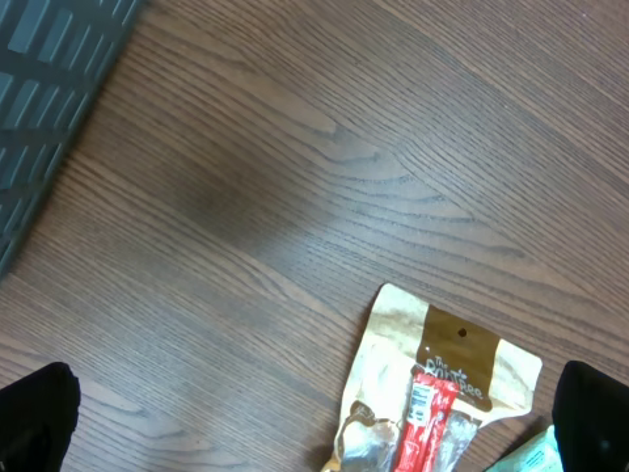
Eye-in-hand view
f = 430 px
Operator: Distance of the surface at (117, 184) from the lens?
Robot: About 12.7 in.
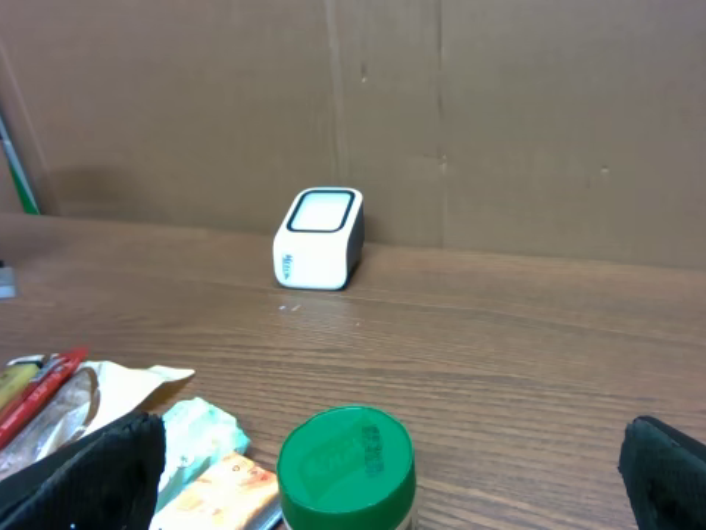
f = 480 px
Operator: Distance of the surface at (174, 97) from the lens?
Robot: About 29.5 in.
